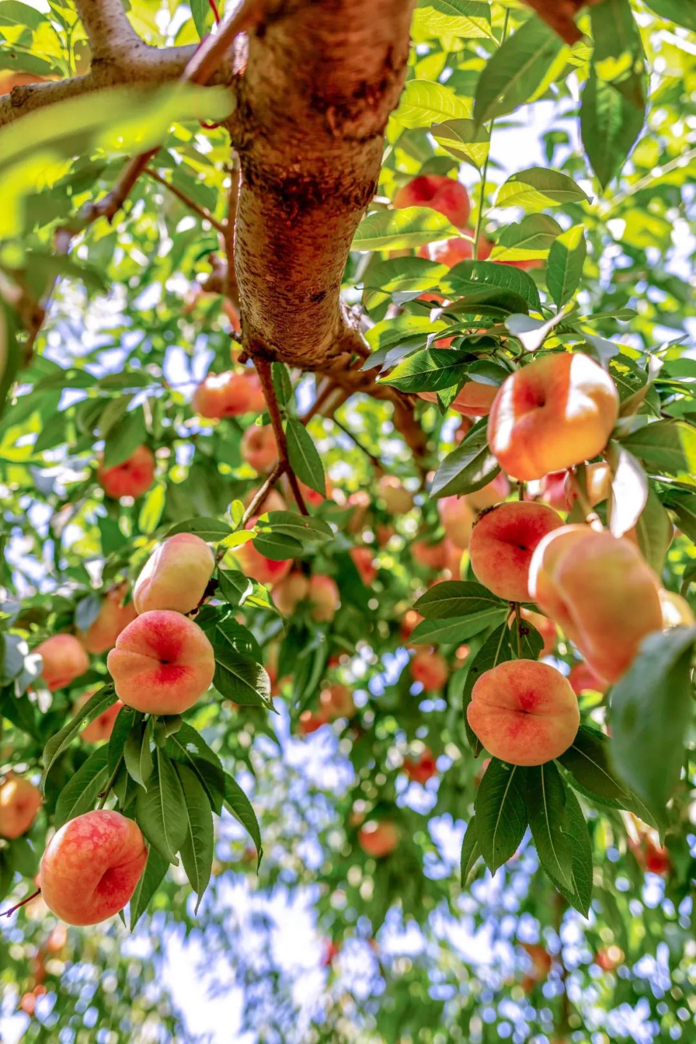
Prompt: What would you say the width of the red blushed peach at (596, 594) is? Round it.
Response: I'd put it at 6 centimetres.

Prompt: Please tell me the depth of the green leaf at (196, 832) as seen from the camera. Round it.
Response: 70 centimetres or so.

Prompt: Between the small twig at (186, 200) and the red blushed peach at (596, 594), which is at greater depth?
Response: the small twig

